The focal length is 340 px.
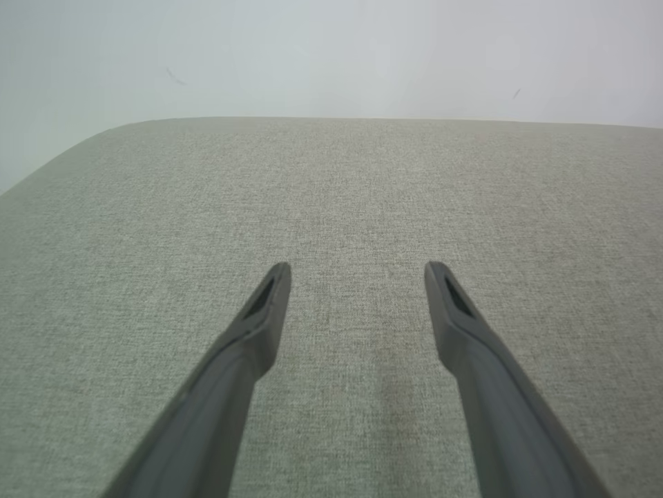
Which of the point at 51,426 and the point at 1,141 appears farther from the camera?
the point at 1,141

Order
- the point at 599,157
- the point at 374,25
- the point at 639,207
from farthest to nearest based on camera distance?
the point at 374,25 > the point at 599,157 > the point at 639,207

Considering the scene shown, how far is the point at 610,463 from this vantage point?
0.122m

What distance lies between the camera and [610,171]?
0.858ft

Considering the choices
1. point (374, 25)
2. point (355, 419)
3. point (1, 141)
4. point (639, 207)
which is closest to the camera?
point (355, 419)

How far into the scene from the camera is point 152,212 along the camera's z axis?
0.781 feet

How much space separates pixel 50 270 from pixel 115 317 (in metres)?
0.066

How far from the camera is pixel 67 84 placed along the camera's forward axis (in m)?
0.538

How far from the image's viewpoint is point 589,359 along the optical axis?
14.8 cm

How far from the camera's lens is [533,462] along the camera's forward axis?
0.170ft

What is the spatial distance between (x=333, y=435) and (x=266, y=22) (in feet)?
1.731

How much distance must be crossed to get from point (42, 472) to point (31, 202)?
0.743 feet

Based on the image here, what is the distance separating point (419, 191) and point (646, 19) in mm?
537

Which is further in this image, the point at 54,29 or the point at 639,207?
the point at 54,29

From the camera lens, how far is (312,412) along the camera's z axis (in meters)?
0.142

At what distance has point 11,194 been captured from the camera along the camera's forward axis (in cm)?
29.3

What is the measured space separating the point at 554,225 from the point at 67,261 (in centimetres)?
30.5

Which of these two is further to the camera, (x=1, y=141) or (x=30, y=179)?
(x=1, y=141)

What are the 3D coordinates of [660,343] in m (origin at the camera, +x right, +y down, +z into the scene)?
(0.160, 0.046, 0.151)

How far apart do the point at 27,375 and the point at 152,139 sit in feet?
0.856

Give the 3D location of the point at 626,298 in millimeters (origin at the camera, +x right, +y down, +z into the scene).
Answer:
(157, 27, 168)

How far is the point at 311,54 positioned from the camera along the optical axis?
49.7 centimetres

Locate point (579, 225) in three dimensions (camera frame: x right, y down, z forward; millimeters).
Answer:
(161, -15, 208)
